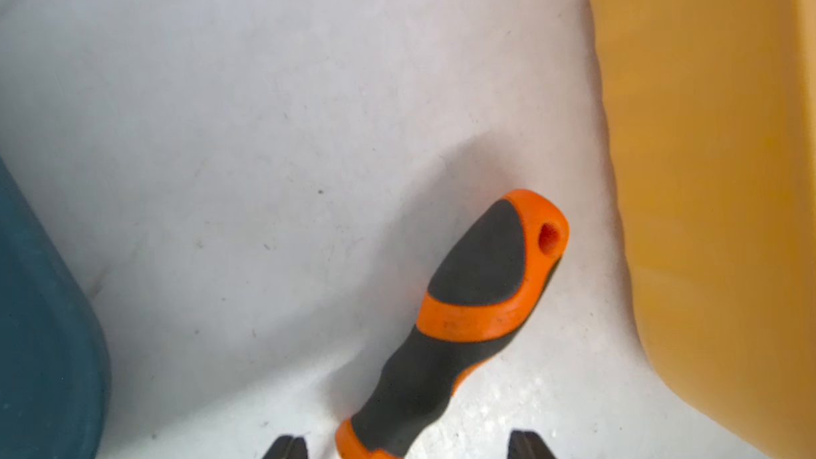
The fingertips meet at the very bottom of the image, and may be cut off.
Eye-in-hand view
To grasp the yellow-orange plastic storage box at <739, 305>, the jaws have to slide right.
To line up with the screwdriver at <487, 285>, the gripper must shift right.
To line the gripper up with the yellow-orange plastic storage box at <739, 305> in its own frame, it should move 3.1 inches to the right and 0.8 inches up.
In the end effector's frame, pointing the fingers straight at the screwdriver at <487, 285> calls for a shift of 0.9 inches to the right and 0.9 inches up.
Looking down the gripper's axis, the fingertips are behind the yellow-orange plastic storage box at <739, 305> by 0.7 inches.
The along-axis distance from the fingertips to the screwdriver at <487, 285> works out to 1.0 inches.
